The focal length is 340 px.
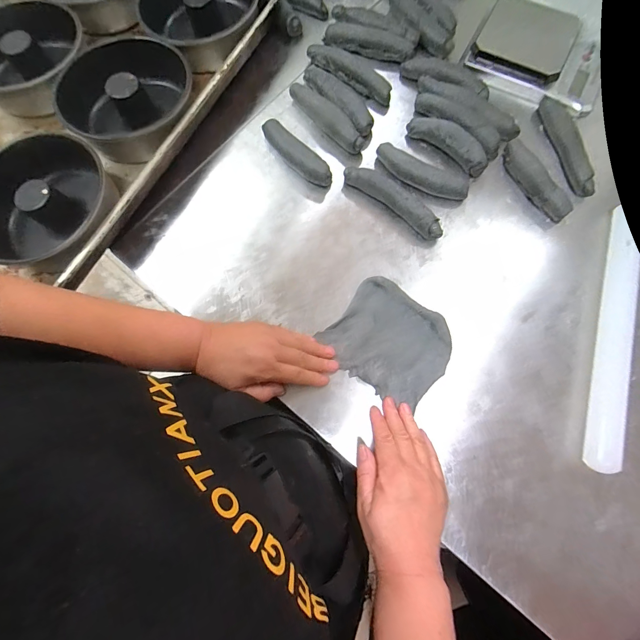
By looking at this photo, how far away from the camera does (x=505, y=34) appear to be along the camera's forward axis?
497 mm

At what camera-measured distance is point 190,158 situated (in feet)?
1.564

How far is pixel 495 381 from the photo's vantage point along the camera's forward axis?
0.392m

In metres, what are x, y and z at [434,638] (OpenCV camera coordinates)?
(0.087, 0.242, 0.261)

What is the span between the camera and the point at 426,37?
0.511 meters

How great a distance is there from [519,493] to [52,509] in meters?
0.401

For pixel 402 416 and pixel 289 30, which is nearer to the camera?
pixel 402 416

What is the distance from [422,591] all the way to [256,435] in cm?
18.5

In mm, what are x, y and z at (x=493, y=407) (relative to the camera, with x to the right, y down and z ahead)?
(193, 98, 383)

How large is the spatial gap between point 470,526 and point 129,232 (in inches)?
20.53

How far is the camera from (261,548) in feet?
0.574

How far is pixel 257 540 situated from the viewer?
0.176 metres

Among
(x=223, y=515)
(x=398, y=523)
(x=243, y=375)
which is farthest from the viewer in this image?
(x=243, y=375)

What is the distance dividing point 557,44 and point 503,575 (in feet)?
2.219

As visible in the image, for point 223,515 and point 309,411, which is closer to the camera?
point 223,515

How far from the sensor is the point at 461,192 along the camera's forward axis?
447 mm

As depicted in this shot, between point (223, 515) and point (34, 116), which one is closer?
point (223, 515)

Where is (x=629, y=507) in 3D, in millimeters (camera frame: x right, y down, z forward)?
(320, 193, 355)

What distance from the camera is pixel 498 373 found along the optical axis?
39.5 cm

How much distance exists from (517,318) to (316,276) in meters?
0.248

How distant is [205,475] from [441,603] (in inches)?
9.22

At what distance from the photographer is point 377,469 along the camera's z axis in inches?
12.62

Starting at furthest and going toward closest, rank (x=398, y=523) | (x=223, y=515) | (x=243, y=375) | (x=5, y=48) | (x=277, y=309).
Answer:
1. (x=5, y=48)
2. (x=277, y=309)
3. (x=243, y=375)
4. (x=398, y=523)
5. (x=223, y=515)
